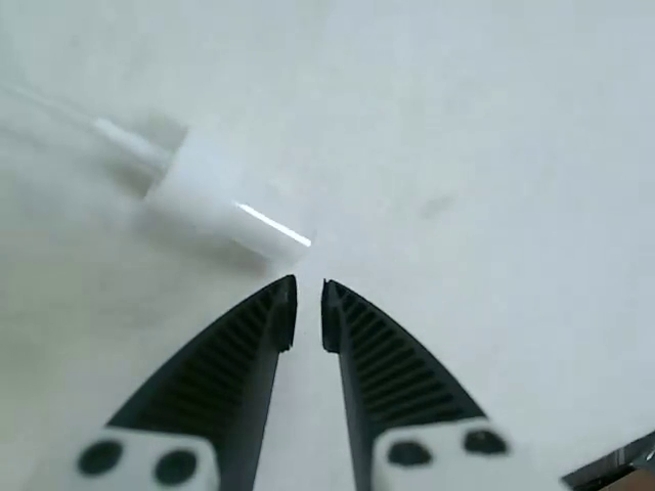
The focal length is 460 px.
Input: Does the gap between the lens and the spot at pixel <513, 143> exceed 80 millimetres? Answer yes or no.
Output: Yes
Input: Under 60 millimetres from the camera, the spot at pixel <222, 327>? Answer yes or no.
Output: No
Input: Find the depth of the spot at pixel <106, 244>. In millimetres, please.
Output: 142 millimetres
Input: More than 80 millimetres between the camera and the spot at pixel <267, 222>? Answer yes or no.
Output: Yes
Input: how far away is the spot at pixel <299, 115> from the camera in this shot
In millimetres, please.
Output: 151 millimetres
Input: Out of the spot at pixel <248, 377> and the spot at pixel <20, 112>, which one is the farther away?
Output: The spot at pixel <20, 112>
